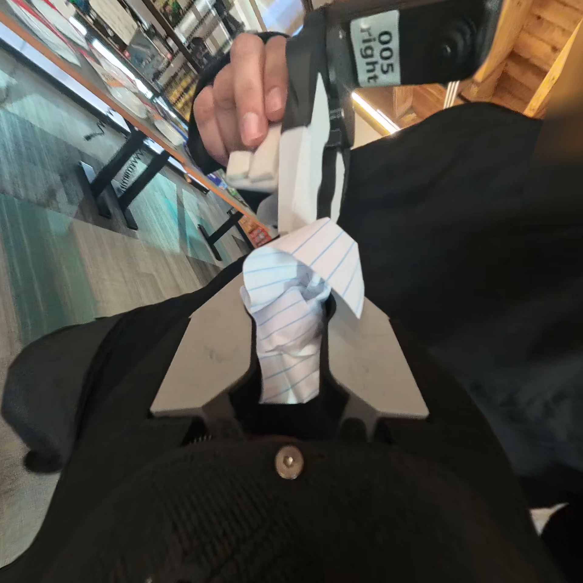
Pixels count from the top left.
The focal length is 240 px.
(1) What's the distance from my viewpoint to the surface at (x=60, y=215)?
Solution: about 4.6 ft
(2) What's the distance from my viewpoint to the surface at (x=159, y=202)?
Solution: about 8.3 ft
(3) What's the distance from my viewpoint to the surface at (x=206, y=157)?
Solution: about 0.7 ft
(4) What's the distance from my viewpoint to the surface at (x=47, y=123)?
Solution: about 6.1 ft
